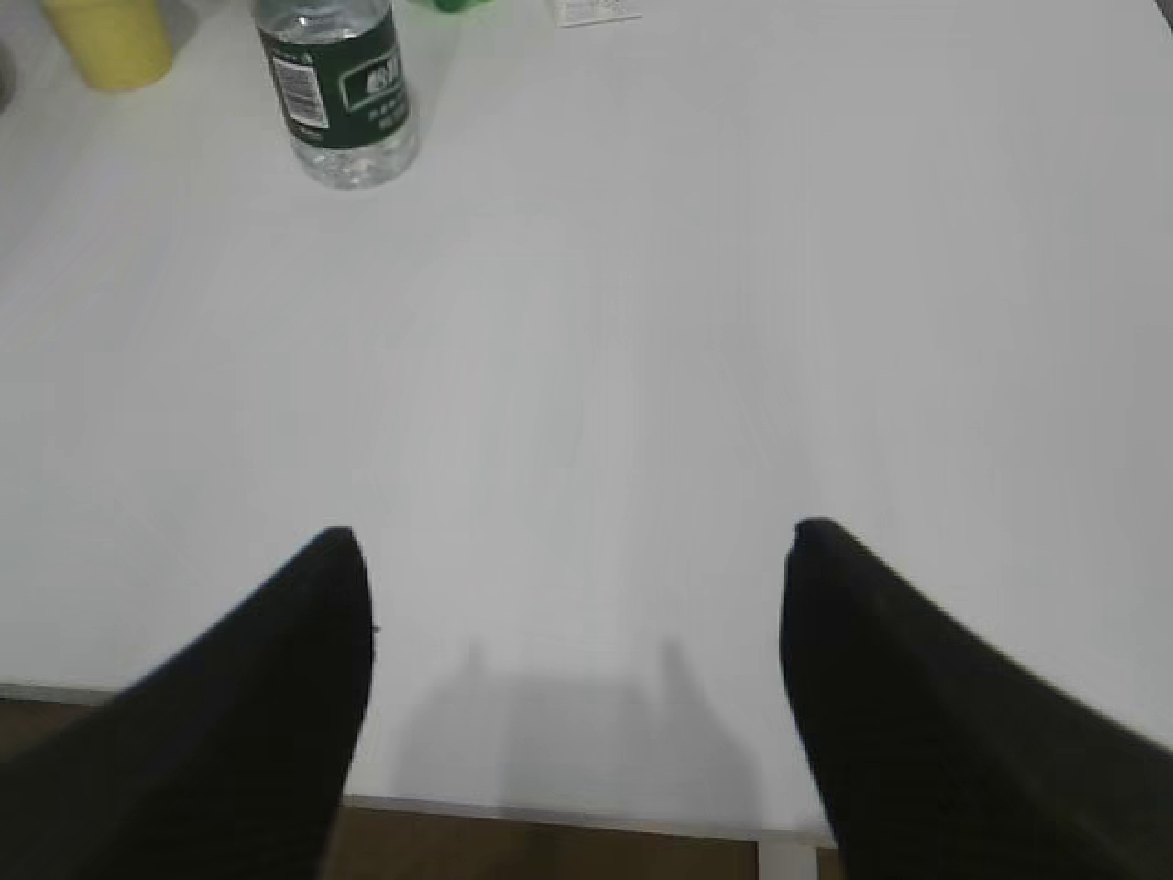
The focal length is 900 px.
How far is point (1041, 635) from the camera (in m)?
0.28
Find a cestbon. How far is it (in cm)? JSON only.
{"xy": [338, 90], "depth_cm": 38.6}
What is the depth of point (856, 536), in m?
0.31
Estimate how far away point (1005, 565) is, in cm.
29.9
